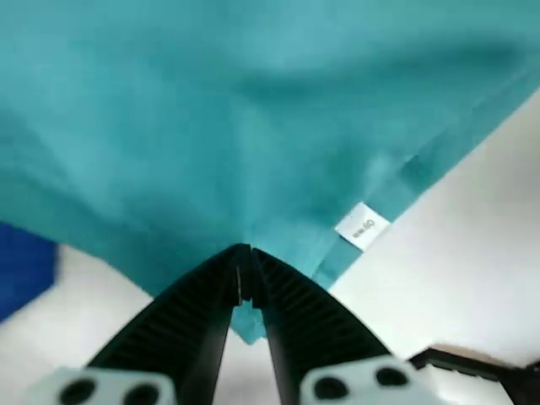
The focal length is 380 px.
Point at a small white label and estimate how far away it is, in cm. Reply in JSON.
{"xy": [363, 224], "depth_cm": 13.7}
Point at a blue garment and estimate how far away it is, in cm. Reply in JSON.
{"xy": [177, 131], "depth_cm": 11.7}
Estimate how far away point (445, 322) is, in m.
0.170
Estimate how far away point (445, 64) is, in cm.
11.5
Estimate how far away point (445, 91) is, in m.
0.118
